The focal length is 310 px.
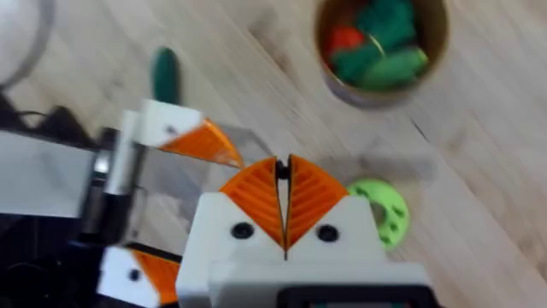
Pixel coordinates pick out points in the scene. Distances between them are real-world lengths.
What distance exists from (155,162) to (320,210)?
1.194 ft

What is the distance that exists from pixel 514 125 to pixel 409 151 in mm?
136

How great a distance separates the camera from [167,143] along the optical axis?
27.3cm

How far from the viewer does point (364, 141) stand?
0.43m

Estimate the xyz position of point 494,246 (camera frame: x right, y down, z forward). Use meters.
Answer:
(0.281, 0.126, 0.404)

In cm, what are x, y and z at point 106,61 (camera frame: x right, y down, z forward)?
(-25.8, -13.4, 47.2)

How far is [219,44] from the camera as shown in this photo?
0.45 m

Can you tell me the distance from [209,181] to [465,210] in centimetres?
34.8

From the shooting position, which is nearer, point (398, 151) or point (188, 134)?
point (188, 134)

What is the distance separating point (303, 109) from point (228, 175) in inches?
5.62

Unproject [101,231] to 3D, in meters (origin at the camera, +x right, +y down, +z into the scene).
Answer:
(-0.152, 0.071, 0.269)

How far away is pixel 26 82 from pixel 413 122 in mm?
583

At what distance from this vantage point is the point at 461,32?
0.41m

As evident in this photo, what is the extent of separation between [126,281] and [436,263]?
37.0 centimetres

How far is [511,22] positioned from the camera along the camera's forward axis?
1.336 ft

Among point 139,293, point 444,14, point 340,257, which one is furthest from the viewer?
point 444,14

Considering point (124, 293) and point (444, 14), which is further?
point (444, 14)

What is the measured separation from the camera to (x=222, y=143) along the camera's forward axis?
0.27 meters

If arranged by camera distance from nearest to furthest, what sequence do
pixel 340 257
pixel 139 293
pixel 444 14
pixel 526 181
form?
pixel 340 257
pixel 139 293
pixel 444 14
pixel 526 181

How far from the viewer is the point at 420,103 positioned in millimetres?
419

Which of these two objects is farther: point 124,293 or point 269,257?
point 124,293

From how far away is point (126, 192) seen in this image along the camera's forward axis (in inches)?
10.60

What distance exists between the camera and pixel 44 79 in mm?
485
